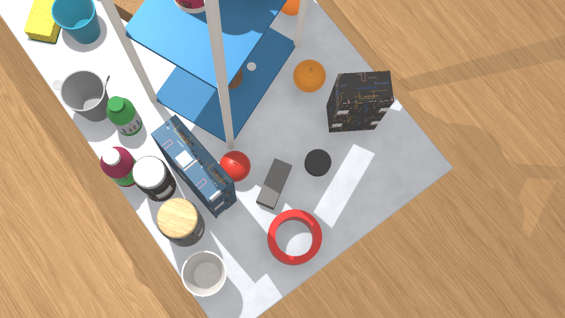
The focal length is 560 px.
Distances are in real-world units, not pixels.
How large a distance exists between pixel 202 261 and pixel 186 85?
0.37 meters

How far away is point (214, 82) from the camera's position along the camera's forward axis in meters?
0.88

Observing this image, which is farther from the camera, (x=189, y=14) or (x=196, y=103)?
(x=196, y=103)

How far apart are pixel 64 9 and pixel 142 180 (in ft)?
1.42

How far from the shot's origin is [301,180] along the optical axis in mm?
1157

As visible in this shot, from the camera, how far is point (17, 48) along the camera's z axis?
214.9 centimetres

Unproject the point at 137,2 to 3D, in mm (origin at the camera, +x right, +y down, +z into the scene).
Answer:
(-301, -324, 1167)

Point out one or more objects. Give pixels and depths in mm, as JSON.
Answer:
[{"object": "box", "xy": [273, 184], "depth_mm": 1124}, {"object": "jar", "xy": [181, 222], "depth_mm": 989}, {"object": "cup", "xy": [76, 18], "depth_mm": 1204}]

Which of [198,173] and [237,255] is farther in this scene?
[237,255]

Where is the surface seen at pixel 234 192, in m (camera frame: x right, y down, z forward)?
(-0.089, 0.062, 1.041)

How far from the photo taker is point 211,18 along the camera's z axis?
0.63 m

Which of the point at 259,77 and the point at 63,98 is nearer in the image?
the point at 63,98

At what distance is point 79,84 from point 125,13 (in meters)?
0.18

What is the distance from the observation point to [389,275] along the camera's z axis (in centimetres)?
200.7

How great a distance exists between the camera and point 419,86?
7.202 ft

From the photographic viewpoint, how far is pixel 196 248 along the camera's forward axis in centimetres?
111.1

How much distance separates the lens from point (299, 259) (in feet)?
3.51

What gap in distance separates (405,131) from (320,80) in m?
0.21
